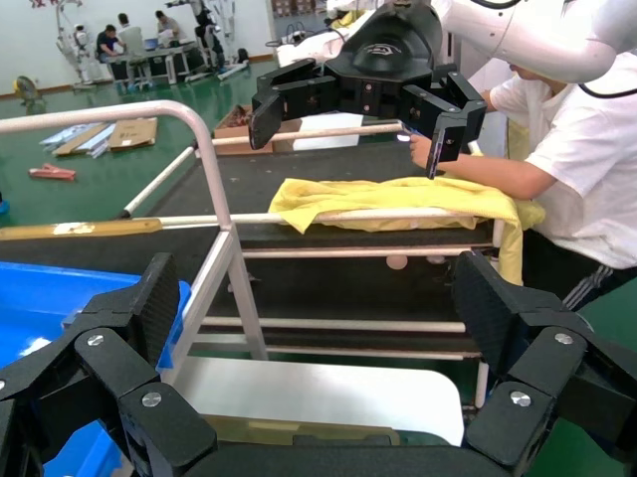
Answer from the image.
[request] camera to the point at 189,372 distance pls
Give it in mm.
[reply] approximately 796mm
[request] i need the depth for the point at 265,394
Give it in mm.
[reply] approximately 745mm
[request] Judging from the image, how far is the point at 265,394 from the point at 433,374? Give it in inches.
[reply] approximately 12in
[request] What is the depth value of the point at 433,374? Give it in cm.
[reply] approximately 77cm
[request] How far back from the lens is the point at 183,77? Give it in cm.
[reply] approximately 656cm
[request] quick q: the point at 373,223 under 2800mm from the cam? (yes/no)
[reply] yes
